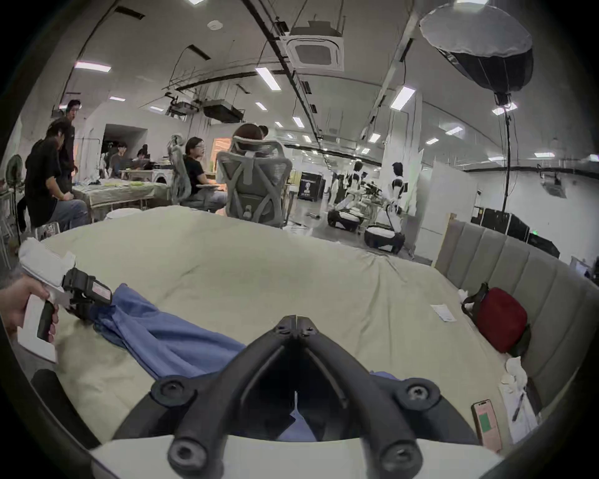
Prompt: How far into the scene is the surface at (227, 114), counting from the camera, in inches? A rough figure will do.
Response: It's roughly 213 in from the lens.

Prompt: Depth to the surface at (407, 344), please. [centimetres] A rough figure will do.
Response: Depth: 34 cm.

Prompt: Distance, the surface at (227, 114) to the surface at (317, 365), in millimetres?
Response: 7759 mm or so.

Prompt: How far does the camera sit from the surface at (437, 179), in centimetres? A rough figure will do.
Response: Its depth is about 229 cm.

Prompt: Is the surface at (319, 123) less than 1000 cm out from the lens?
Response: Yes

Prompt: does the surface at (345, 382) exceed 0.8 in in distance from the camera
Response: Yes

